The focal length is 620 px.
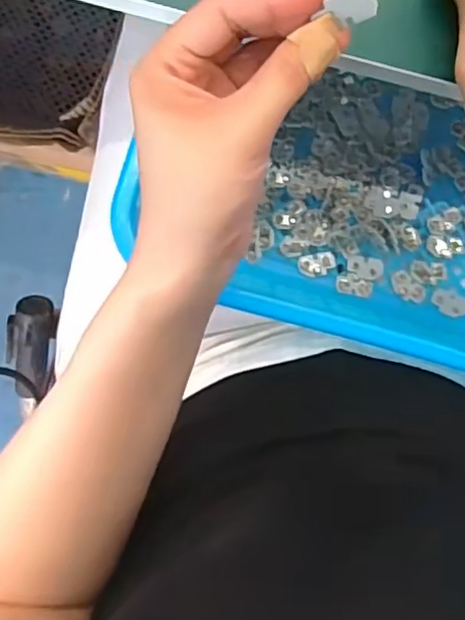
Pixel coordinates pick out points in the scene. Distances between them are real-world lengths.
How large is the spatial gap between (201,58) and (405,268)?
9.72 inches

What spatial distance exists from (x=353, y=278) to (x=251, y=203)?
20.5 cm

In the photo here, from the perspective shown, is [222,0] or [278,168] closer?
[222,0]

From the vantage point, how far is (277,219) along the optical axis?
434 mm

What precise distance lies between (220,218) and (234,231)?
1.1cm

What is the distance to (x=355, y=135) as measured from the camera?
424mm

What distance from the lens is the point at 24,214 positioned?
3.220ft

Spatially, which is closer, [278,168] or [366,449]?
[366,449]

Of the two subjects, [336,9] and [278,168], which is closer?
[336,9]

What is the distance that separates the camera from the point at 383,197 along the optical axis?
43.1cm

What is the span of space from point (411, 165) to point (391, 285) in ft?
0.290

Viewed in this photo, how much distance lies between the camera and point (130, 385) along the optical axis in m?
0.284

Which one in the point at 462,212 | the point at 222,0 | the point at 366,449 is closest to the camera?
the point at 222,0

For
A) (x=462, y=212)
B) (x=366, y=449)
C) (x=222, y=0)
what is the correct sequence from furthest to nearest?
(x=462, y=212), (x=366, y=449), (x=222, y=0)

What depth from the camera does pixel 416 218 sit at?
43.2cm

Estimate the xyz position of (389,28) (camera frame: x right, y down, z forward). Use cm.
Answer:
(8.2, -14.7, 30.0)

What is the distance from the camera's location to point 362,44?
30.2cm

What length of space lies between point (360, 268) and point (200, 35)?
23.7cm

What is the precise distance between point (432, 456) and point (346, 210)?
176mm

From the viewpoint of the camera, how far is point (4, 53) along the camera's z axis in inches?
33.11

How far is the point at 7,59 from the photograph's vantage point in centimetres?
84.5

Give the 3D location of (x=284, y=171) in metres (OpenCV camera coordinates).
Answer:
(0.038, -0.100, 0.431)

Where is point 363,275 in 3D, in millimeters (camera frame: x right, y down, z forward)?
(94, -25, 433)
